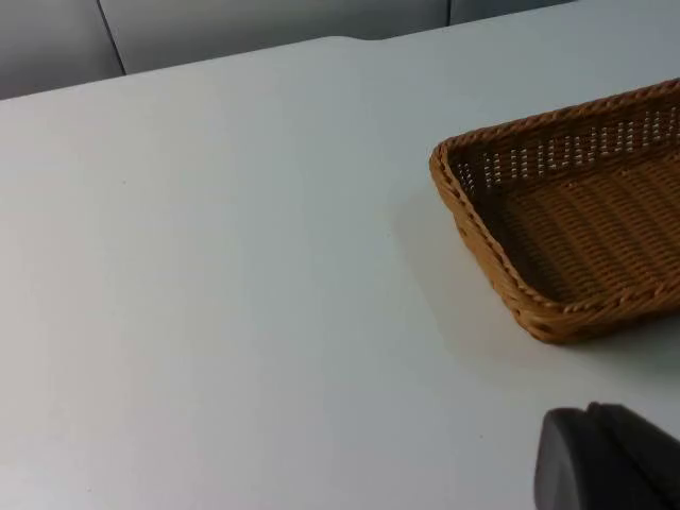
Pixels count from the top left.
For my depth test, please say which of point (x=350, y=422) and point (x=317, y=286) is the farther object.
Point (x=317, y=286)
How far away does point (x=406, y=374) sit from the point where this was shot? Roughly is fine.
Around 46 cm
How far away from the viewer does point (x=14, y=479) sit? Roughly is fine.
Around 42 cm
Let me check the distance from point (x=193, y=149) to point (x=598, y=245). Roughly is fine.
Around 39 cm
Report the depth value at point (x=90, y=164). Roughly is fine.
Around 64 cm
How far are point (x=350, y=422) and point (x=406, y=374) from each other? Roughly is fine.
Around 5 cm
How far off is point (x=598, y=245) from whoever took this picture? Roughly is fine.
Around 51 cm
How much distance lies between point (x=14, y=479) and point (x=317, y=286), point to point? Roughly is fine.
Around 24 cm
